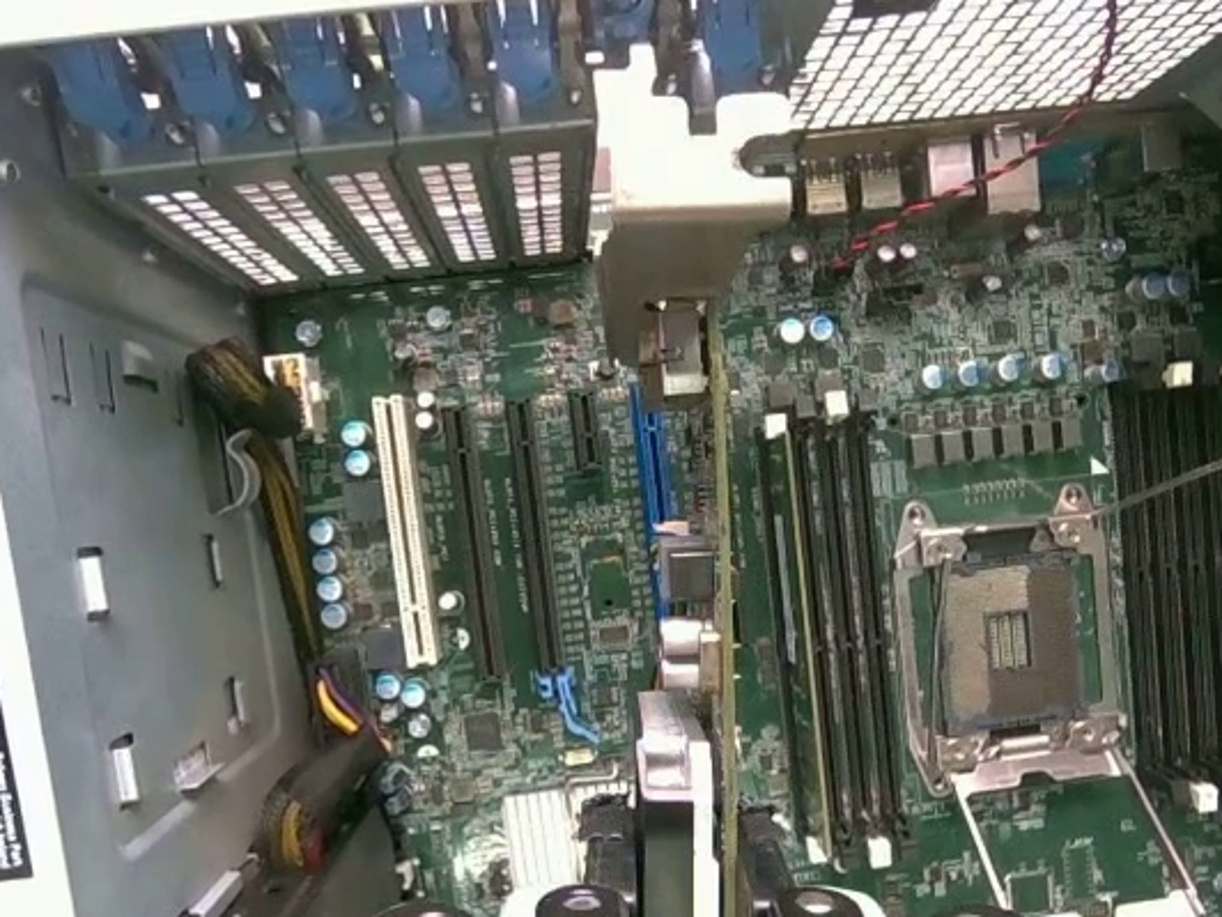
| the square CPU socket @ (x=1009, y=626) breadth | 48 millimetres |
| straight-line distance the square CPU socket @ (x=1009, y=626) to the motherboard @ (x=947, y=403) | 80 millimetres |
| the square CPU socket @ (x=1009, y=626) camera distance | 311 millimetres |
